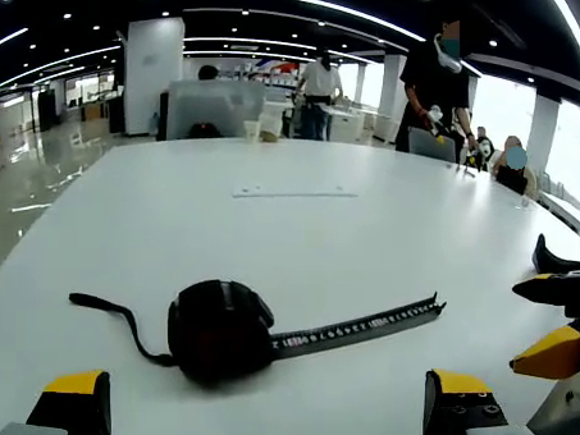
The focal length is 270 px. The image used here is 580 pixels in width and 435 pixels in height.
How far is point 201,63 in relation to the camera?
549.7 centimetres

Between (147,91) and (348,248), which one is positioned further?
(147,91)

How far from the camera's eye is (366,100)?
6159 mm

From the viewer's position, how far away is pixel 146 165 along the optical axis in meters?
0.737

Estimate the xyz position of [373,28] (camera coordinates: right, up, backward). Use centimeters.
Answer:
(174.7, 396.3, -441.1)

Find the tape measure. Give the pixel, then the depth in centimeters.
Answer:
(215, 326), 17.6 centimeters

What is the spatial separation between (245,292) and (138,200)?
44.0cm

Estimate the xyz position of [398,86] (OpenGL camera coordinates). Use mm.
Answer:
(2517, 3092, -5385)

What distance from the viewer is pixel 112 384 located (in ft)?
0.587

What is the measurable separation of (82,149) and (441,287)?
5.167 m

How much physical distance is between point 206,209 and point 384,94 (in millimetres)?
6519

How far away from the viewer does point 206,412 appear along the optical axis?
7.08 inches

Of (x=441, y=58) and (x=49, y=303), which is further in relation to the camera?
(x=441, y=58)

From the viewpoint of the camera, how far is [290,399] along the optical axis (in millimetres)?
202

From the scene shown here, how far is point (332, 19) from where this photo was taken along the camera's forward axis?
430.9 cm

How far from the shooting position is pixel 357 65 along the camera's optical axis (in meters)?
5.935

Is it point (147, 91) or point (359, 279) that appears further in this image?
point (147, 91)
